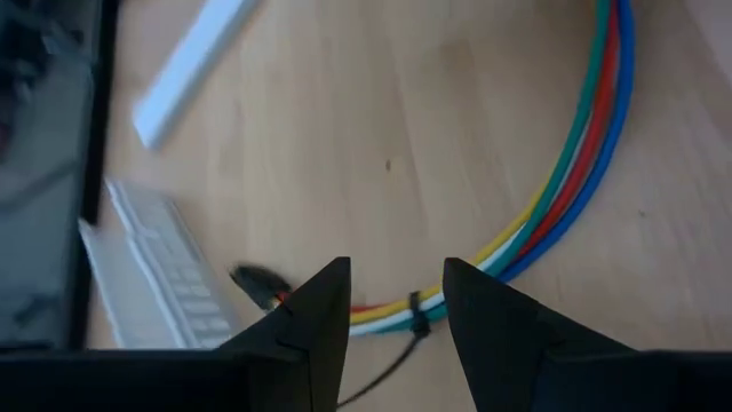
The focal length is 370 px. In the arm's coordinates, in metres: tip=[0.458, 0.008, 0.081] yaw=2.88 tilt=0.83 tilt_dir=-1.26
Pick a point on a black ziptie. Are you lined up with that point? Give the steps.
Black ziptie: at (420, 311)
Where the gripper would land if lowered vertically: (470, 293)
Offset right in the picture: about -0.023 m
Offset up in the picture: about -0.007 m
Picture right, in the arm's axes = (cos(yaw), sin(yaw)) = (cos(2.88), sin(2.88)) = (-0.966, 0.259)
Picture up, in the arm's axes = (-sin(yaw), cos(yaw)) = (-0.259, -0.966)
Move = offset right * picture right + offset up * picture up = -0.023 * (-0.966, 0.259) + (-0.007) * (-0.259, -0.966) = (0.024, 0.001) m
Target = tip + move = (0.458, 0.008) + (0.024, 0.001) = (0.482, 0.009) m
Distance to move = sqrt(0.024^2 + 0.001^2) = 0.024 m
Lined up (within 0.02 m)? 0.024 >= 0.02, so no
